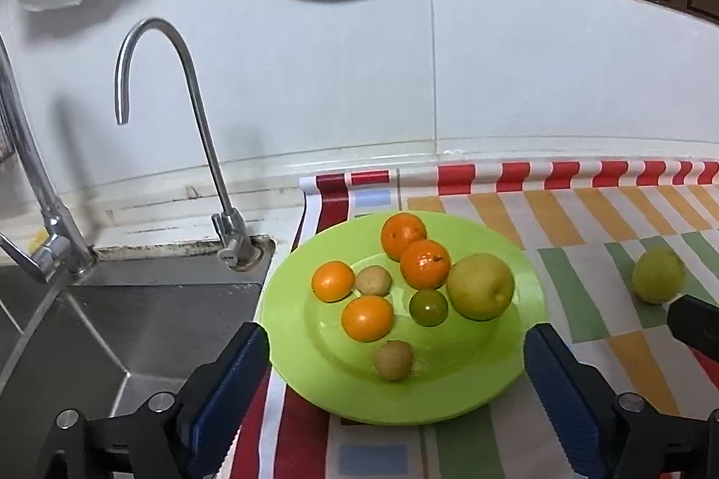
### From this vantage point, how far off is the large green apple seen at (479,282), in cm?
Approx. 25.2 centimeters

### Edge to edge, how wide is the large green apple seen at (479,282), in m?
Approx. 0.048 meters

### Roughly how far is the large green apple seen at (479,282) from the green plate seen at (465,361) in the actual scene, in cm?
Approx. 5.6 centimeters

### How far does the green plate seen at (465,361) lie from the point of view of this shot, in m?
Approx. 0.241 meters

